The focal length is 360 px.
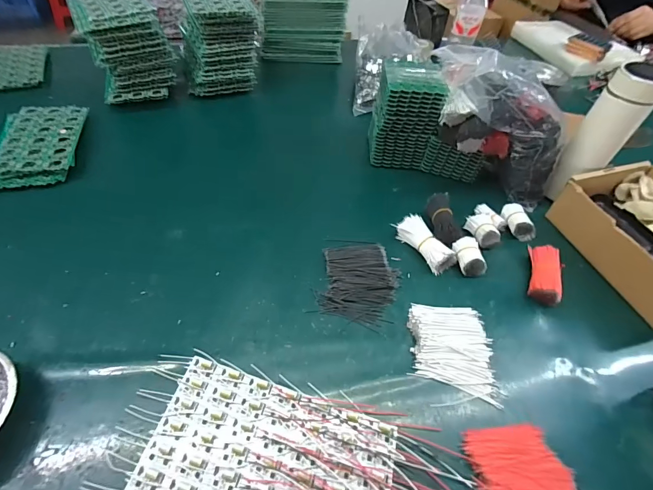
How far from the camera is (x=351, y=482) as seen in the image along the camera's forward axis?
37.1 centimetres

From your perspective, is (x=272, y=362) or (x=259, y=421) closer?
(x=259, y=421)

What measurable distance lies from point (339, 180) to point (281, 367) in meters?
0.844

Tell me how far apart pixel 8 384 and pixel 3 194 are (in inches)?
13.81

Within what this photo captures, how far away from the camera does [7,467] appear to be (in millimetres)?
347

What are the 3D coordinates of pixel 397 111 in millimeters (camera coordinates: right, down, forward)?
(116, -223, 592)

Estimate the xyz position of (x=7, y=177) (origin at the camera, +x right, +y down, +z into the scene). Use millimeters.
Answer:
(-518, -110, 535)

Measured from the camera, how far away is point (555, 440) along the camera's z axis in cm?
41.9

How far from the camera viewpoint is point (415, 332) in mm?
477

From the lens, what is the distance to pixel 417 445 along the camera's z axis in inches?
15.86

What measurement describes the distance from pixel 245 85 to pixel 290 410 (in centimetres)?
67.4

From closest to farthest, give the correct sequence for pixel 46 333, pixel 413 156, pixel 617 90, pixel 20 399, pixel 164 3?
1. pixel 20 399
2. pixel 46 333
3. pixel 617 90
4. pixel 413 156
5. pixel 164 3

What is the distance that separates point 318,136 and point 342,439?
34.84 inches

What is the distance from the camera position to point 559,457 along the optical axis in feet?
1.349

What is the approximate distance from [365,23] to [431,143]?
4.211 feet

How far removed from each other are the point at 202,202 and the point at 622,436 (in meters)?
0.990

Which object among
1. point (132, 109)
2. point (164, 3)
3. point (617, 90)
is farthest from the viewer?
point (164, 3)

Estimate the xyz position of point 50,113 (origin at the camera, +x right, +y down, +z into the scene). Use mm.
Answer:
(-524, -250, 626)

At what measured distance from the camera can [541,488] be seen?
0.383m

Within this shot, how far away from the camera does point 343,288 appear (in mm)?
507

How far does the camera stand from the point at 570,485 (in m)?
0.388

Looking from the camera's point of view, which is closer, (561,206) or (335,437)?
(335,437)
